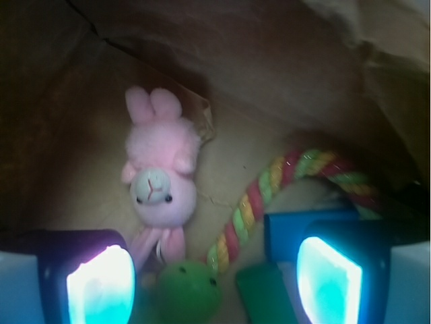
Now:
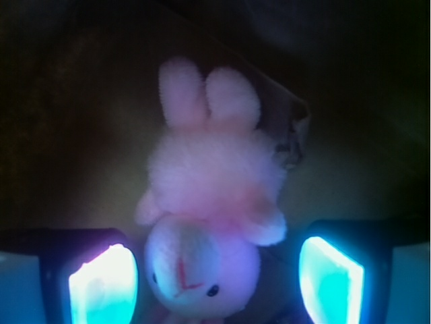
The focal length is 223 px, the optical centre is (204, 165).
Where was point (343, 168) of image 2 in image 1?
[237, 136]
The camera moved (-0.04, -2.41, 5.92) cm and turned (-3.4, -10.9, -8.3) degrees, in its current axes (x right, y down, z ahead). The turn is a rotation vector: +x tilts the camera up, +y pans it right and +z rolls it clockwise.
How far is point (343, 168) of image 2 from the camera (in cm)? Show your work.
Match in image 1: (237, 136)
Lens distortion: small
Without the rotation = (237, 136) rotated by (3.4, 10.9, 8.3) degrees = (288, 129)
Parallax in x = 288 - 343 = -55 px
Pixels from centre = 288 - 204 = 84 px
Depth = (focal length · move right - pixels from centre · move ahead) / parallax = (223 · (-0.04) - 84 · 5.92) / (-55) = (-8.92 - 497.28) / (-55) = -506.2 / (-55) = 9.2 cm
